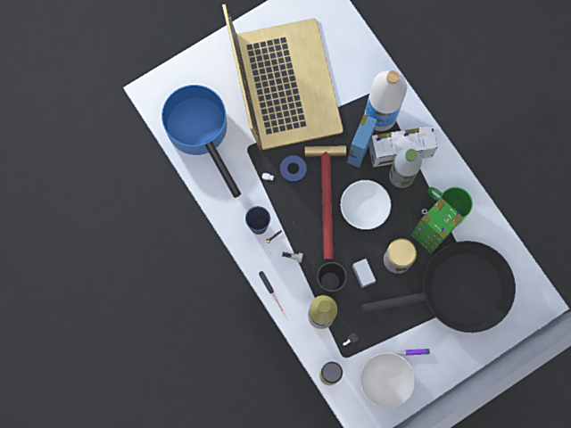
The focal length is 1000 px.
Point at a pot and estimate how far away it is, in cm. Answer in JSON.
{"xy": [198, 125], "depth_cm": 271.9}
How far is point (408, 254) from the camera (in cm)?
253.8
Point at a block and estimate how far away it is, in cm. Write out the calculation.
Pixel: (363, 273)
Opposite edges: (358, 261), (368, 284)
Span in pixels = √((368 − 358)² + (284 − 261)²) = 25 px
Actual span ≈ 6.5 cm
Depth = focal length × actual span / span in pixels = 1000 × 6.5 / 25 = 260.0 cm
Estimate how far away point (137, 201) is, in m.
3.360
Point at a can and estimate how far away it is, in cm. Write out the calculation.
Pixel: (400, 256)
Opposite edges: (390, 270), (409, 241)
Span in pixels = √((409 − 390)² + (270 − 241)²) = 35 px
Actual span ≈ 9.2 cm
Depth = focal length × actual span / span in pixels = 1000 × 9.2 / 35 = 262.9 cm
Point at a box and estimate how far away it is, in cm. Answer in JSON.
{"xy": [361, 141], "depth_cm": 252.7}
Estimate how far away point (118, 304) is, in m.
3.286
